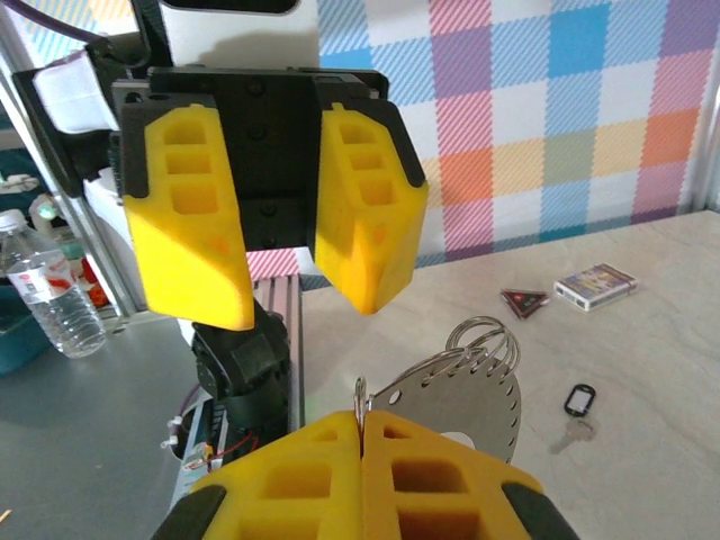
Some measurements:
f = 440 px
The true length of the small box at <588, 289>, not its pixel size, is 9.1 cm.
The camera is separated from the silver key by 42.8 cm.
Measured point to point, the small red triangle at <523, 303> and the silver key at <578, 430> are 20.5 cm apart.
